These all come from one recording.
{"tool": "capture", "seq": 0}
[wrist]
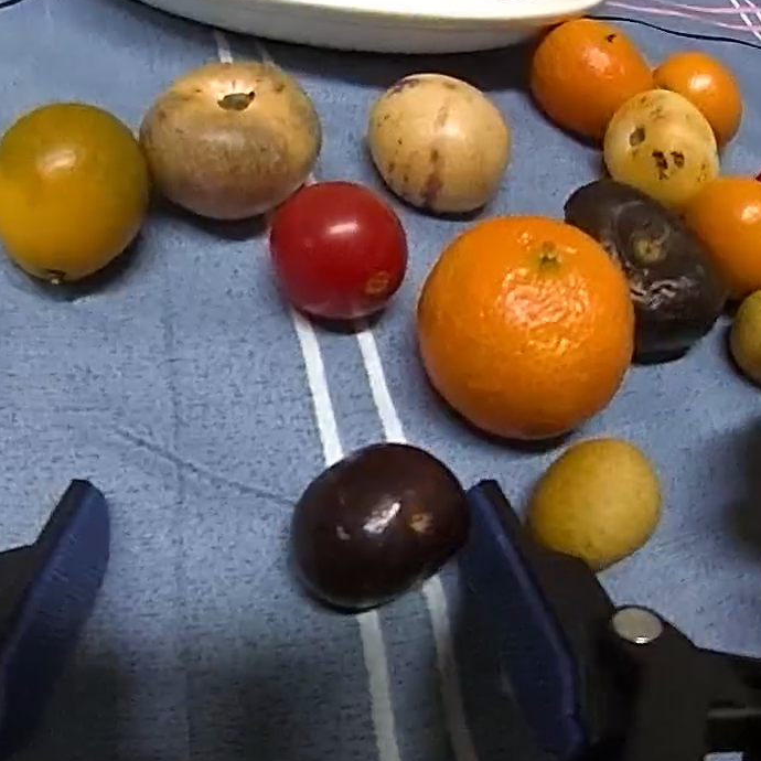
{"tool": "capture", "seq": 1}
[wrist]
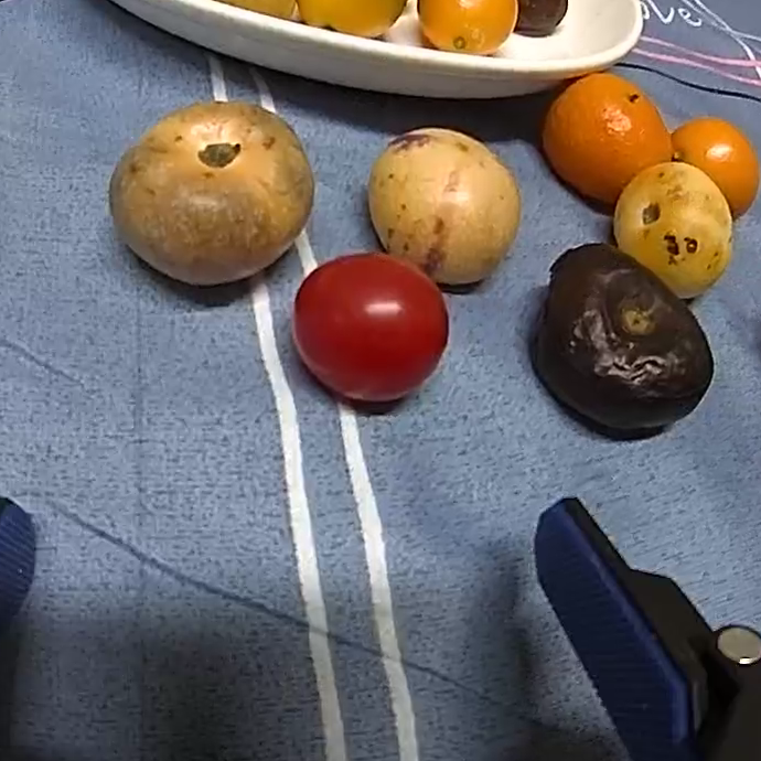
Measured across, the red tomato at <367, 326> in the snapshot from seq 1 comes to 3.1 centimeters.
